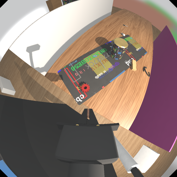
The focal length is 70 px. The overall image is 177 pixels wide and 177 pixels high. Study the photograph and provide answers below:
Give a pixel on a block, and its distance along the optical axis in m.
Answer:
(133,65), 0.356 m

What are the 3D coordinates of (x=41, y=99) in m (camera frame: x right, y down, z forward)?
(-0.820, 0.189, 1.104)

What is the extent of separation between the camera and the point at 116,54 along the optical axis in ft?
1.11

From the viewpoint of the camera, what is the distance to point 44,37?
1.315 ft

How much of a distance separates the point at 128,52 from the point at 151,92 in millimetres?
510

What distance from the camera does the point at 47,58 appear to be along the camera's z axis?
1.872 ft

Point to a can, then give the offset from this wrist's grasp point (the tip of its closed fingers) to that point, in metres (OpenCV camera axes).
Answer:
[118,48], offset (0.139, -0.235, 0.127)

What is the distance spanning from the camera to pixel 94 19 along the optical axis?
28.29 inches

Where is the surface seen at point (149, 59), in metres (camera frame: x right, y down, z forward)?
(0.447, -0.211, 0.386)

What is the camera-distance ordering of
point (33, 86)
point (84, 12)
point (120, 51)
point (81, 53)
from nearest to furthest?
1. point (120, 51)
2. point (81, 53)
3. point (84, 12)
4. point (33, 86)

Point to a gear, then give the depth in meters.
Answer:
(85, 86), 0.337 meters

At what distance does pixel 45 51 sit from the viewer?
1.622 feet

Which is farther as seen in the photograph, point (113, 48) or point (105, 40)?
point (105, 40)

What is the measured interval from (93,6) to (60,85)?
3.268ft

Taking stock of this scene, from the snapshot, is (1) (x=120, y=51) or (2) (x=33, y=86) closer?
(1) (x=120, y=51)

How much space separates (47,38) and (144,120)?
1049mm

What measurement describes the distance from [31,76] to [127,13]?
2041mm

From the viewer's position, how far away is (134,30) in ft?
1.52

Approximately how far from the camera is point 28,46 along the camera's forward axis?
331 mm

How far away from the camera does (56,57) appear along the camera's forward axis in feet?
2.19
